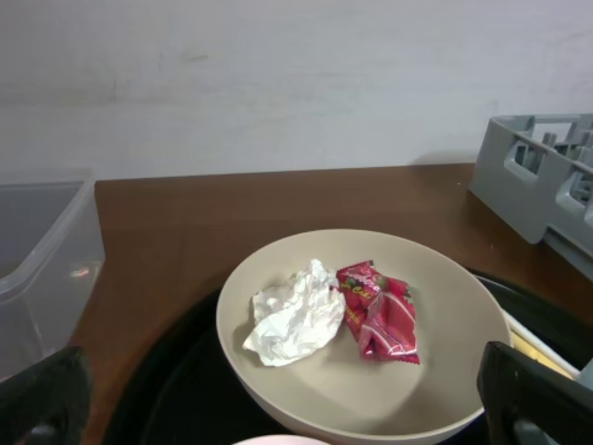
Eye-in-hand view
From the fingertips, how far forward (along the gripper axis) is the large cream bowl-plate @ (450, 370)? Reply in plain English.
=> It's 13.8 cm.
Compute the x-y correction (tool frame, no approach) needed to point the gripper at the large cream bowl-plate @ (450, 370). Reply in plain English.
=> That's 11.5 cm to the right and 14.5 cm down.
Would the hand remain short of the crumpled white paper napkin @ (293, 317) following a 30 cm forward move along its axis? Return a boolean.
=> False
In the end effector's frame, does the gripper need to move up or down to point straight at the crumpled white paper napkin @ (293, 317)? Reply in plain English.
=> To aim directly at the crumpled white paper napkin @ (293, 317), the end effector must shift, in its own frame, down.
